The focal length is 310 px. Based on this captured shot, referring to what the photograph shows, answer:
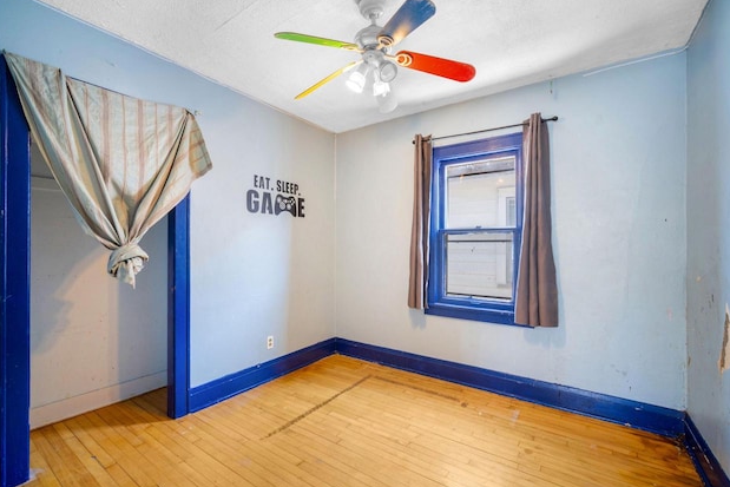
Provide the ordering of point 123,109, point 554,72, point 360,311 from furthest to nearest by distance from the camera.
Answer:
1. point 360,311
2. point 554,72
3. point 123,109

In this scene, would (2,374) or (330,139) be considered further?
(330,139)

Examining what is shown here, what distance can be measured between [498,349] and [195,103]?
339cm

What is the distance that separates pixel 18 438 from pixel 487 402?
10.3ft

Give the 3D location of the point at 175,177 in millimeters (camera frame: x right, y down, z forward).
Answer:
(-1419, -492, 2346)

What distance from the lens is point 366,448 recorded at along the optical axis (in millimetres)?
2078

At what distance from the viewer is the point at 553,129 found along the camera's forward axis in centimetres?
267

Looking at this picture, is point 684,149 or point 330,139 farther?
point 330,139

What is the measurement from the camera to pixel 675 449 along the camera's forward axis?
81.4 inches

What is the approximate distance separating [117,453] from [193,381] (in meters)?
0.62

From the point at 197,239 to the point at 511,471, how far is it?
274 centimetres

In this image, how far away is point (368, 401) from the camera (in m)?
2.72

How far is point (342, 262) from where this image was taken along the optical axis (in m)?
3.93

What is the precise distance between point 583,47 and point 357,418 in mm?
3194

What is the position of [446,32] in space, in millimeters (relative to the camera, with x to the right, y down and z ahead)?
(538, -1399, 2090)

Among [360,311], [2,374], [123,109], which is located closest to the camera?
[2,374]

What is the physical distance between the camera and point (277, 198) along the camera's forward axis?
327cm

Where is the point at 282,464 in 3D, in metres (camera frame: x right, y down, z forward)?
(-0.51, 1.36, 1.93)

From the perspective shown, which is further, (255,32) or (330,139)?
(330,139)

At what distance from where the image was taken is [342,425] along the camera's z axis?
235cm

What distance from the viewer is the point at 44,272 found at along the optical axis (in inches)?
93.8

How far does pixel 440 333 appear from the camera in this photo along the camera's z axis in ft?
10.5

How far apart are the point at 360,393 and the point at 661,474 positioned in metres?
2.05
